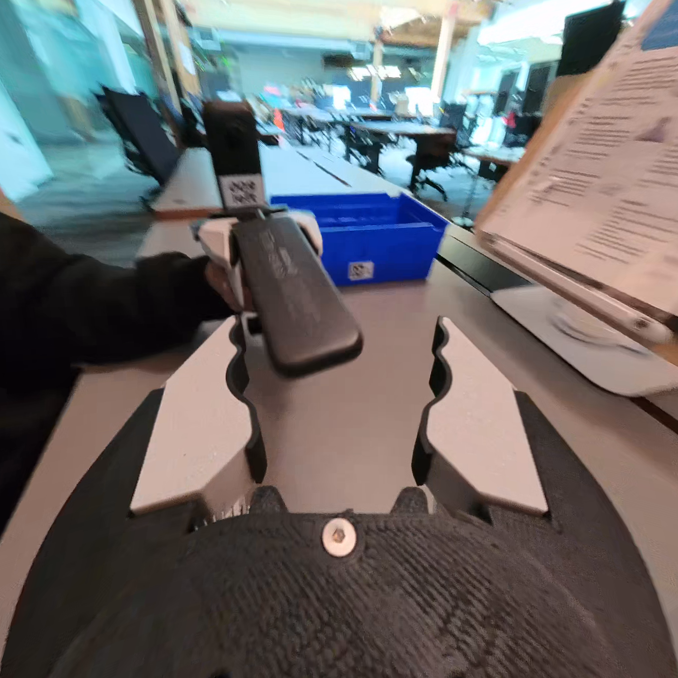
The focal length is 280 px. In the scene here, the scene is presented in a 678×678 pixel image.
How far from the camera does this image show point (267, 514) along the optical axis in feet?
0.172

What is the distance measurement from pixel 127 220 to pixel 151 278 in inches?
136.76

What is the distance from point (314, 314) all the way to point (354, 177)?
1.157 meters

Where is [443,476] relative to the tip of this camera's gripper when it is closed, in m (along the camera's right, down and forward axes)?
(0.025, 0.047, -0.085)

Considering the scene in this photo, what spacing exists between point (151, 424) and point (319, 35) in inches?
284.70

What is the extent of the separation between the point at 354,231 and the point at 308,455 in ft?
1.049

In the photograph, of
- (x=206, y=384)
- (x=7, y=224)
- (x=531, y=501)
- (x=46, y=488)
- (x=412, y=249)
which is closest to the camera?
(x=531, y=501)

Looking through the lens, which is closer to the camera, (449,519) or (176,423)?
(449,519)

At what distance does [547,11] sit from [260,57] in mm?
4752

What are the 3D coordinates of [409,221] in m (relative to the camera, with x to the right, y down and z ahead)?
(0.144, -0.241, 0.586)

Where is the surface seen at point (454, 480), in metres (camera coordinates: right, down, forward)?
(0.026, 0.032, 0.064)

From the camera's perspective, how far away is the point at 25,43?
3390 mm

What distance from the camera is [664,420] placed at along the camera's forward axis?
29.7 cm

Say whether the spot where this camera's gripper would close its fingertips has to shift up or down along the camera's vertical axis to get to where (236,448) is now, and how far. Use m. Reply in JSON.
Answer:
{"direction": "down", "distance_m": 0.041}

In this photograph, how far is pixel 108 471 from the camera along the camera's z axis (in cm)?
6.4

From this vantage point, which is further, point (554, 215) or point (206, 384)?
point (554, 215)

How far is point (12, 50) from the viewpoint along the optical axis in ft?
11.116

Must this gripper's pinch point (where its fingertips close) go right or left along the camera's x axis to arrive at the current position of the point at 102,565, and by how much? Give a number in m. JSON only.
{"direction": "left", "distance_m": 0.041}

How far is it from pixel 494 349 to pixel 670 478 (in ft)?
0.618

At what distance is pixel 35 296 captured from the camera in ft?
1.008

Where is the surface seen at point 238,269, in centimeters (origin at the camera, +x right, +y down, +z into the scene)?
(-7.1, -4.9, 20.1)

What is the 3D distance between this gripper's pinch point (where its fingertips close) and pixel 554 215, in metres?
0.345

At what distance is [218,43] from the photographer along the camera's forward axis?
481.3 centimetres

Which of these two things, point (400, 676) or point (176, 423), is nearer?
point (400, 676)

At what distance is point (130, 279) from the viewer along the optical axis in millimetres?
321

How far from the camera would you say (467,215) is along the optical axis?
3.115m

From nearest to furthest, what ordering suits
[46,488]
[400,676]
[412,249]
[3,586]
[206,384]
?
[400,676] < [206,384] < [3,586] < [46,488] < [412,249]
